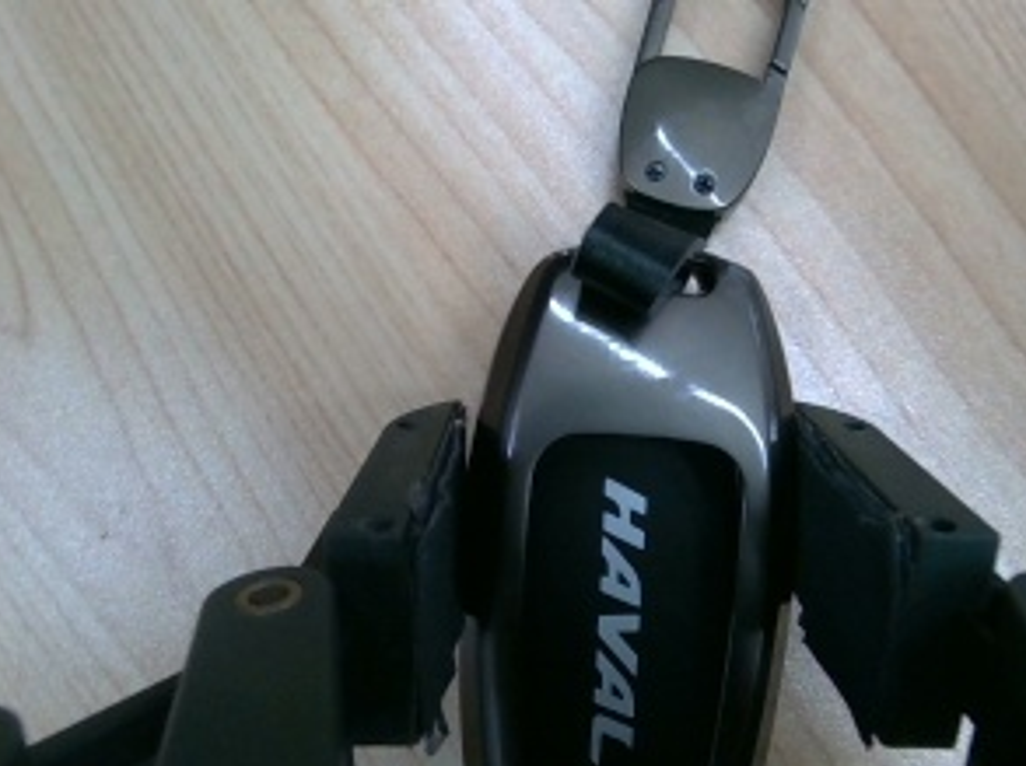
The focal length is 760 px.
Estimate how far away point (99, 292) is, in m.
0.111
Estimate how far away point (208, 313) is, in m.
0.111
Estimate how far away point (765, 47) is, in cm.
11.1
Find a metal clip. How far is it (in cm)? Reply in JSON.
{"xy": [702, 110], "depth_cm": 10.1}
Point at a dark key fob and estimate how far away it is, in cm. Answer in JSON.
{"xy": [628, 575], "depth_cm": 8.0}
